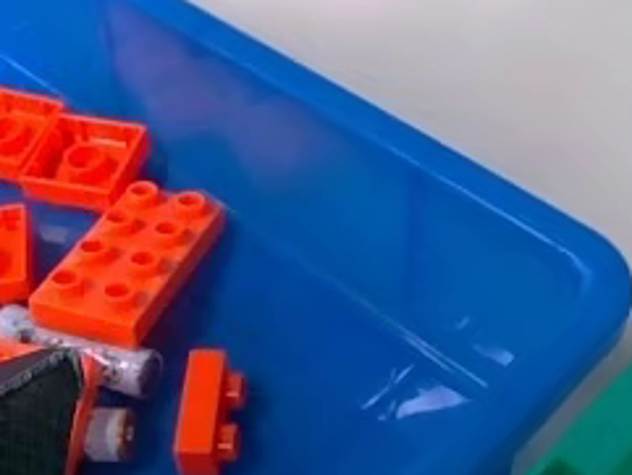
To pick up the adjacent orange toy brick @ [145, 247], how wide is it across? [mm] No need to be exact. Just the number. 31
